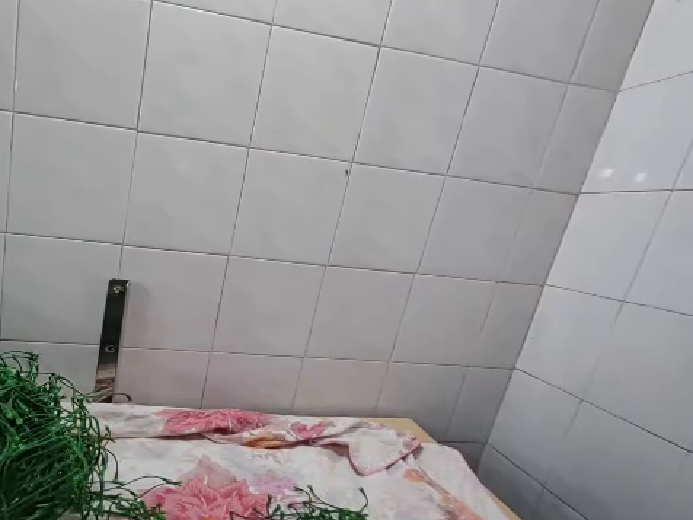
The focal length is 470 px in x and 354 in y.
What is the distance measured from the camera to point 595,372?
2.472ft

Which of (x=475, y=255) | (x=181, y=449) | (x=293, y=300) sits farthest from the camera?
(x=475, y=255)

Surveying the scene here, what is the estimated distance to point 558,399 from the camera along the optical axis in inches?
31.06

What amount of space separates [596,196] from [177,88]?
64.6 cm

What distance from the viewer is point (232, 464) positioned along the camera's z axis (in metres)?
0.530

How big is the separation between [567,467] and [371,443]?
326mm

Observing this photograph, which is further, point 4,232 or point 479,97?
point 479,97

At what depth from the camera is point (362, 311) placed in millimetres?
757

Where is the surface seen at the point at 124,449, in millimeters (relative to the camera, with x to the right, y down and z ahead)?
(-281, 317, 529)

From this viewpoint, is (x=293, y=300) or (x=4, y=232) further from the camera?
(x=293, y=300)

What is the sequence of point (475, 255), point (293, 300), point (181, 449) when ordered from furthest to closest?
point (475, 255) → point (293, 300) → point (181, 449)

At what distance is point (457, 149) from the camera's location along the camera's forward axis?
0.743 metres

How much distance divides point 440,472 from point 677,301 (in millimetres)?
414

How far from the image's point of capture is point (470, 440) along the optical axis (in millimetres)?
895

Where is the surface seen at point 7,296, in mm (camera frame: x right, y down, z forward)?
(-464, 64, 567)

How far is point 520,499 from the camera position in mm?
797

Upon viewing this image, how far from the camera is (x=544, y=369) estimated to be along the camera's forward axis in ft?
2.707

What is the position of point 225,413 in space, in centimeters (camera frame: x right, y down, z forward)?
(-17.0, 28.0, 60.8)

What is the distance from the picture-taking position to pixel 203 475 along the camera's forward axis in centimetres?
50.3

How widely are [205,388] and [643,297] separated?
0.640 meters

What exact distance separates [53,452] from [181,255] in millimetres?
371

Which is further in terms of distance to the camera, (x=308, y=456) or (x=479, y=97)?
(x=479, y=97)

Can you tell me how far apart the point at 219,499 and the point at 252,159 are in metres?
0.548
